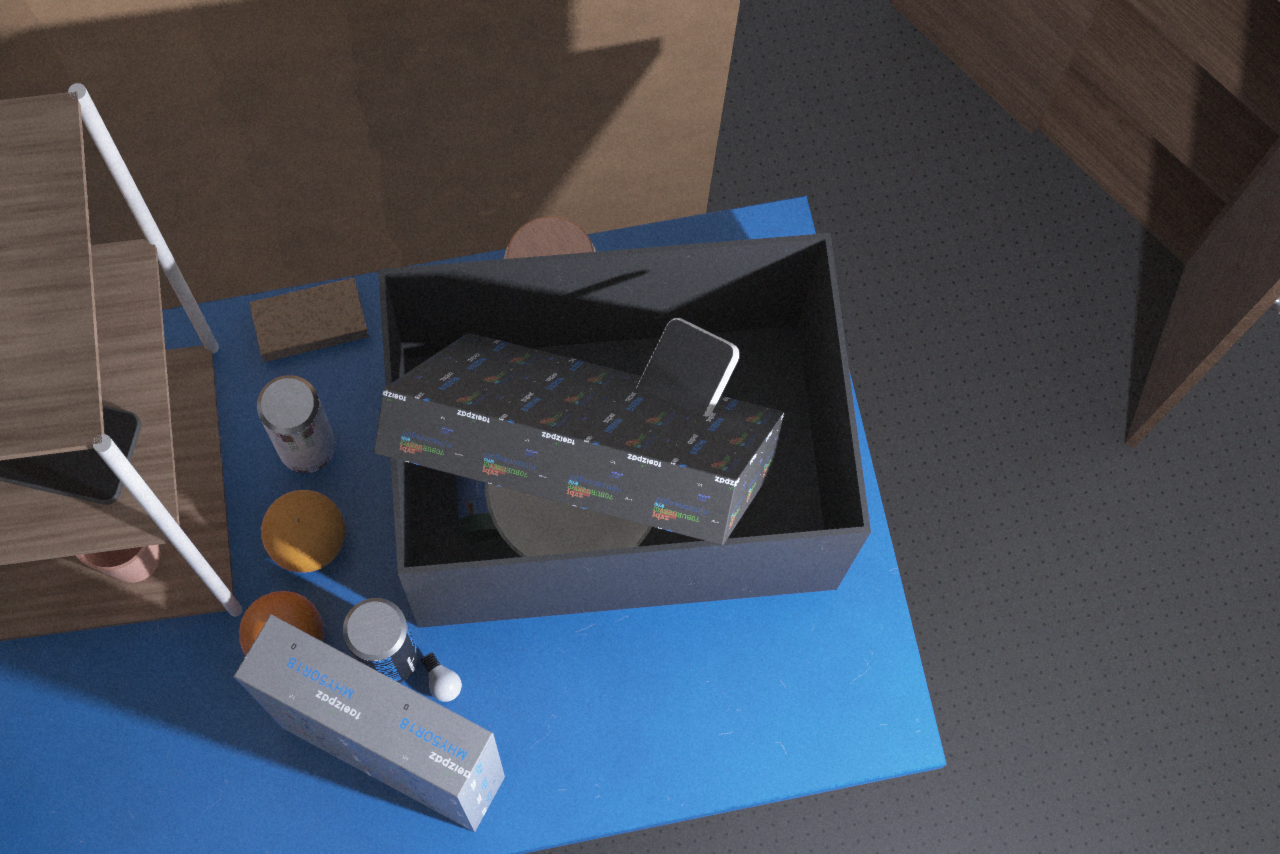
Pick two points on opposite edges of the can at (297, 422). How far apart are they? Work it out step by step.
Real span ≈ 5.2 cm
Opposite edges: (270, 437), (323, 410)
Apparent span = √((323 − 270)² + (437 − 410)²) = 59 px
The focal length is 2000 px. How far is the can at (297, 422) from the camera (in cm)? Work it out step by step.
Depth = focal length × real span ÷ apparent span = 2000 × 5.2 ÷ 59 = 176.3 cm
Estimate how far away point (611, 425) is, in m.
1.57
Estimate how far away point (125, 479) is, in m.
1.35
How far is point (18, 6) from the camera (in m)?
1.88
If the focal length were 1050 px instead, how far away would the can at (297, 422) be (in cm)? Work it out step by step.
Depth = focal length × real span ÷ apparent span = 1050 × 5.2 ÷ 59 = 92.5 cm
